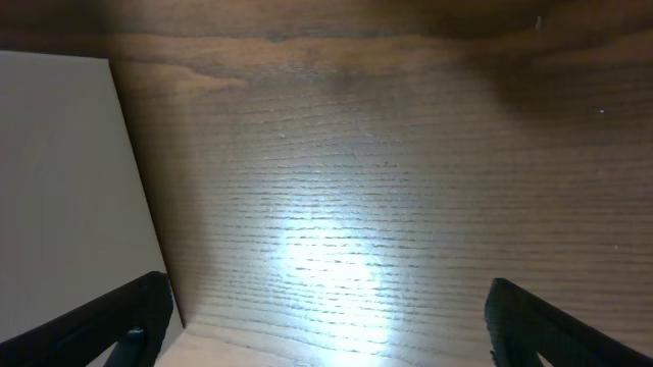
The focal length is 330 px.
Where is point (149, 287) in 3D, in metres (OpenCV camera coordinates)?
(-0.044, 0.027, 0.083)

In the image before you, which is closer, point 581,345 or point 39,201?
point 581,345

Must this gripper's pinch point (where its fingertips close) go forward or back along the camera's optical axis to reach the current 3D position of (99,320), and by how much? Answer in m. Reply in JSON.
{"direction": "back", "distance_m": 0.030}

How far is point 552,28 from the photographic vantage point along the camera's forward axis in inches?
5.56

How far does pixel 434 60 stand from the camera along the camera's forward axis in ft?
0.507

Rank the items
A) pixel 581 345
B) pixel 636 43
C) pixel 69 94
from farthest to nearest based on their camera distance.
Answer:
pixel 69 94, pixel 636 43, pixel 581 345

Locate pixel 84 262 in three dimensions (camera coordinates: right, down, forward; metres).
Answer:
(-0.125, 0.042, 0.171)

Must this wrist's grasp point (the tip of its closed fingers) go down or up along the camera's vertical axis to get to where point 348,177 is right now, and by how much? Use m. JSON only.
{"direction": "up", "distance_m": 0.037}

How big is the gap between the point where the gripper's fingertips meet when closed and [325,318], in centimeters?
12.4

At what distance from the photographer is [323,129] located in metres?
0.175

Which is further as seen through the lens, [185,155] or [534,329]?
[185,155]

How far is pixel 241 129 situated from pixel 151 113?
58 millimetres

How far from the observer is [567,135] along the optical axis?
151 mm

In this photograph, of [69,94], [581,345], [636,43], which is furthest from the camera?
[69,94]

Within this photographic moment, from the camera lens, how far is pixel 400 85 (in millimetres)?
161

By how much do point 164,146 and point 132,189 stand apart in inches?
1.34

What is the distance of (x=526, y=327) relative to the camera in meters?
0.078

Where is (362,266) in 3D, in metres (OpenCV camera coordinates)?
(0.023, 0.049, 0.192)

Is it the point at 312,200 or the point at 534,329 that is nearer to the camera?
the point at 534,329

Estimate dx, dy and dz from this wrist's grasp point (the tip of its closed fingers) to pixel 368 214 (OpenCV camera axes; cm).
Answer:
(2.5, -1.7, 8.8)

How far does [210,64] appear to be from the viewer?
0.179m

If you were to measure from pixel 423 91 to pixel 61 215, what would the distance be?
0.187 m

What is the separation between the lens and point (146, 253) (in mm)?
209

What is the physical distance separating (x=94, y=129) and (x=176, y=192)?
55mm

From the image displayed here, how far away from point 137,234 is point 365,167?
0.146m

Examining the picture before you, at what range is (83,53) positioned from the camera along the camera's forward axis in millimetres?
194

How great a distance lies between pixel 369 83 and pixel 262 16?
6.4cm
